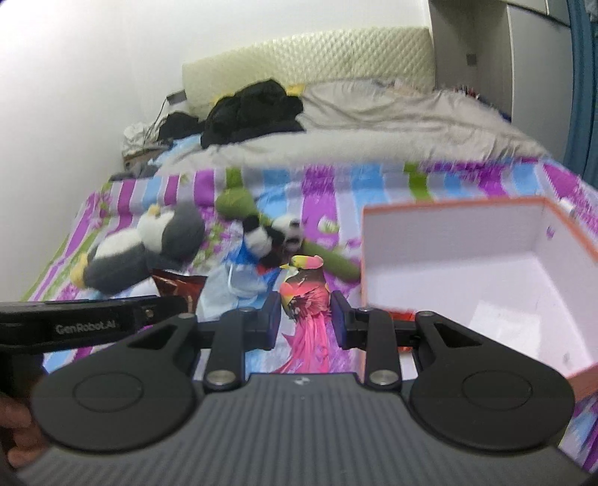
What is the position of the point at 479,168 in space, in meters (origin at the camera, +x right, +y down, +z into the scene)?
(0.466, -0.171, 0.614)

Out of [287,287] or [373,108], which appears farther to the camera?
[373,108]

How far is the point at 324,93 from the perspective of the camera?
1.05 meters

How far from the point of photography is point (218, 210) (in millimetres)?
670

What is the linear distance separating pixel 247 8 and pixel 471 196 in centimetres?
192.5

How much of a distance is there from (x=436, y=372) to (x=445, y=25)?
2245mm

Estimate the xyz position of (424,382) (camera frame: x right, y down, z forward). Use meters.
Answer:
(0.030, 0.037, 0.056)

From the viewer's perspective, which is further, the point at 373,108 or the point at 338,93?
the point at 338,93

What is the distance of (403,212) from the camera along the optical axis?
1.282 feet

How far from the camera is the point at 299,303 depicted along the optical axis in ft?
0.49

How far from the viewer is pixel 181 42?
157.7 cm

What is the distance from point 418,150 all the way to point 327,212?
0.32 meters

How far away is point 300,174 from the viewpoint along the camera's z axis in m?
0.69

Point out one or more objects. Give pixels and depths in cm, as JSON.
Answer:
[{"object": "pink-tailed toy bird", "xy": [308, 299], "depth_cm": 14.9}]

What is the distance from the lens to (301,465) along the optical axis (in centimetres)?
3.6

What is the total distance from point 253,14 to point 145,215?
1.79 meters

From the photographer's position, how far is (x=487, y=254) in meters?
0.40

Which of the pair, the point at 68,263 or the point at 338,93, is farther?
the point at 338,93
